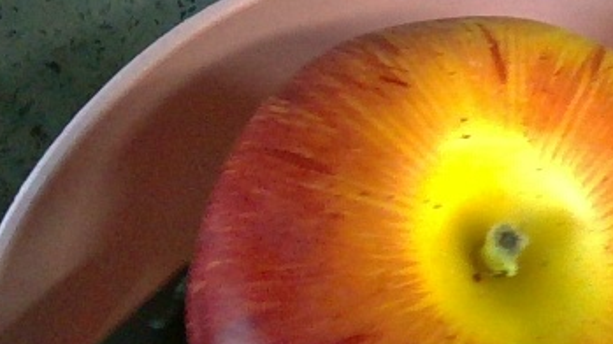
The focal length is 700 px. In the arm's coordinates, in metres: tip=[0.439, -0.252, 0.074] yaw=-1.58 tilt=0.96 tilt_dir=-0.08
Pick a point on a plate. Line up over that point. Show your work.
Plate: at (102, 220)
Where the gripper would land: (442, 268)
Gap right in the image ~ -0.050 m
Gap up in the image ~ 0.006 m
Image right, in the arm's axes = (cos(yaw), sin(yaw)) = (cos(-1.58), sin(-1.58)) = (-0.009, -1.000)
Image up, in the arm's axes = (-sin(yaw), cos(yaw)) = (1.000, -0.009)
Move = gap right * image right + gap up * image up = -0.050 * (-0.009, -1.000) + 0.006 * (1.000, -0.009) = (0.006, 0.050) m
Target = tip + move = (0.439, -0.252) + (0.006, 0.050) = (0.445, -0.202) m
Length of the move = sqrt(0.006**2 + 0.050**2) = 0.050 m
Lined up already (within 0.02 m)? 0.050 >= 0.02, so no
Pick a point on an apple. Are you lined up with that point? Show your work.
Apple: at (480, 304)
Where the gripper would land: (442, 268)
Gap right in the image ~ -0.003 m
Gap up in the image ~ -0.011 m
Image right, in the arm's axes = (cos(yaw), sin(yaw)) = (cos(-1.58), sin(-1.58)) = (-0.009, -1.000)
Image up, in the arm's axes = (-sin(yaw), cos(yaw)) = (1.000, -0.009)
Move = gap right * image right + gap up * image up = -0.003 * (-0.009, -1.000) + (-0.011) * (1.000, -0.009) = (-0.011, 0.003) m
Target = tip + move = (0.439, -0.252) + (-0.011, 0.003) = (0.428, -0.249) m
Length of the move = sqrt((-0.011)**2 + 0.003**2) = 0.011 m
Lined up (within 0.02 m)? 0.011 < 0.02, so yes
